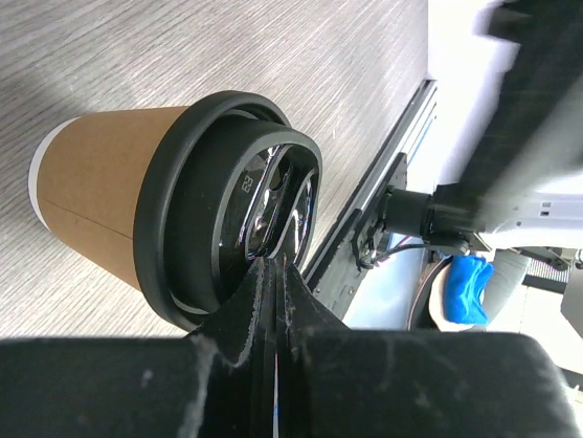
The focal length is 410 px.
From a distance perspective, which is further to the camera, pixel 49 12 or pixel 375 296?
pixel 375 296

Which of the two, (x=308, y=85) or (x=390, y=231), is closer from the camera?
(x=308, y=85)

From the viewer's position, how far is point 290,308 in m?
0.095

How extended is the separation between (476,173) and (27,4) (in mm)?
174

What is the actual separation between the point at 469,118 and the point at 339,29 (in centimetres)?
48.5

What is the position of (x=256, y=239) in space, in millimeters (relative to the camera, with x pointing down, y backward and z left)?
(7, -143, 12)

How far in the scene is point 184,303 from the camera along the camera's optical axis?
131mm

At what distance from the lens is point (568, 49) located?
0.084 meters

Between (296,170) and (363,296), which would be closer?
(296,170)

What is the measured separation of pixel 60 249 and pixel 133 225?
9.6 cm

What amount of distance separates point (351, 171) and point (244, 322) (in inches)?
16.13

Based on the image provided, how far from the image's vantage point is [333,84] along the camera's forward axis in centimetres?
39.7

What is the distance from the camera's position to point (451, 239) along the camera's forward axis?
1.691ft

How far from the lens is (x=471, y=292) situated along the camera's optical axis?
964 mm

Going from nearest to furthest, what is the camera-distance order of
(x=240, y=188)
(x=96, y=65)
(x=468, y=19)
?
(x=240, y=188) → (x=96, y=65) → (x=468, y=19)

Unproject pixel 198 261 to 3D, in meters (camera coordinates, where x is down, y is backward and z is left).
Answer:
(0.012, -0.118, 0.027)

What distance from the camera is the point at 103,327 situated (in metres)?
0.217

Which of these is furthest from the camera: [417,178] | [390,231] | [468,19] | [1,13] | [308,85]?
[417,178]

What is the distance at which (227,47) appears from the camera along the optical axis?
25.9cm

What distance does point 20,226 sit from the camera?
6.68 inches

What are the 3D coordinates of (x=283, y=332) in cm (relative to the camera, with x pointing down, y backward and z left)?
(2.2, -8.1, 0.2)

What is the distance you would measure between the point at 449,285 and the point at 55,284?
907mm
